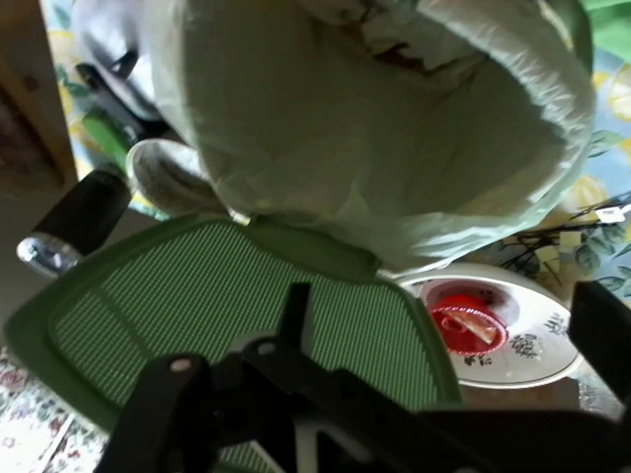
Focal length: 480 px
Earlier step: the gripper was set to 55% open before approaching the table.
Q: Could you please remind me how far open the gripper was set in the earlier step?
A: 55% open
Q: Camera-to-point [229, 240] range? Report lengths in inches. Reply in plain English.
A: The camera is 15.4 inches from point [229, 240].
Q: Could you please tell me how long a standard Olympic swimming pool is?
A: A standard Olympic swimming pool is 50 metres long.
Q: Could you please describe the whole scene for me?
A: A green bin with a pale, translucent liner and its green textured lid open fills much of the view, above a black gripper. Around it are a patterned tablecloth with lemons and leaves, a white dish with dark characters holding a round red object, and a black cylindrical object on the left.
Q: Find the depth of the bag near [357, 131]. Report lengths in inches. Reply in plain English.
A: 15.6 inches, roughly.
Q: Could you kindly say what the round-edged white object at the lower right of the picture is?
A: A dish with dark characters on it
Q: Quick one: depth of point [186, 280]? Report lengths in inches. Reply in plain English.
A: Maybe 14.0 inches.
Q: Tell me how far into the scene point [222, 272] sits, measured from the camera. Report lengths in inches. Reply in plain English.
A: About 14.6 inches.
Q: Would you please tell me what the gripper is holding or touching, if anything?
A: The gripper is in front of the green textured lid, but it isn't clear whether it is touching it.
